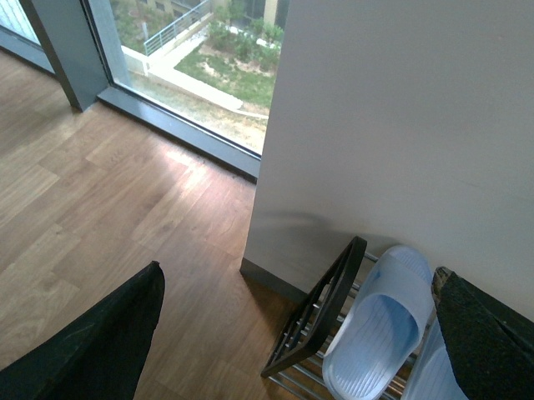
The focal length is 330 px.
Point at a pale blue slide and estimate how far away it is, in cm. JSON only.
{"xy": [382, 328], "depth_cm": 43.8}
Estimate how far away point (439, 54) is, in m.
0.30
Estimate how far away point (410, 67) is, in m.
0.32
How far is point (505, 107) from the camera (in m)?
0.31
